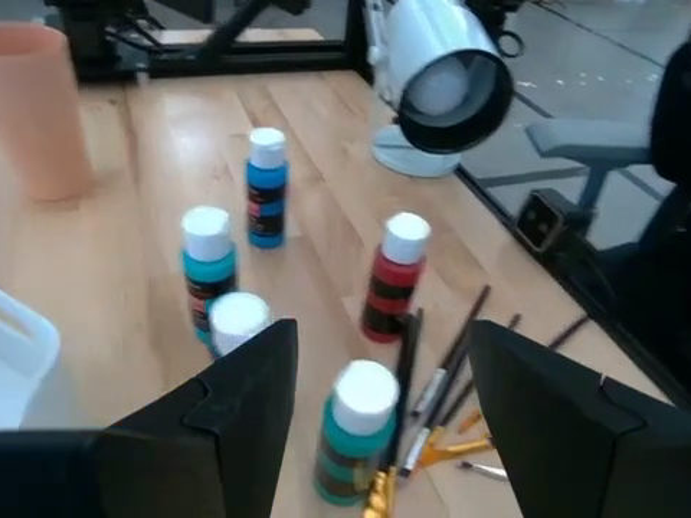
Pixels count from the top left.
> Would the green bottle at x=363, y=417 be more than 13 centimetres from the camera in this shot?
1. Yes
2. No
1
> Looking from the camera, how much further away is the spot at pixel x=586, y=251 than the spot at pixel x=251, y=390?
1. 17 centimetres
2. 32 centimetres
2
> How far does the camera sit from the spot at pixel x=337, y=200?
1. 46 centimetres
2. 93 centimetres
1
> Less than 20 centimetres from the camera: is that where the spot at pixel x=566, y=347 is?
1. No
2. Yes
1
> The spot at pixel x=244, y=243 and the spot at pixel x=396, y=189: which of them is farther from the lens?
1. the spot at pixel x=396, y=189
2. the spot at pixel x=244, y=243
1
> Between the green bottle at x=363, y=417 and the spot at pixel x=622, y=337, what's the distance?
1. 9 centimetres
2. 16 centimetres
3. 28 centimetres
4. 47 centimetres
3
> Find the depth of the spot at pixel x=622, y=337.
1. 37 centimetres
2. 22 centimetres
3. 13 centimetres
1
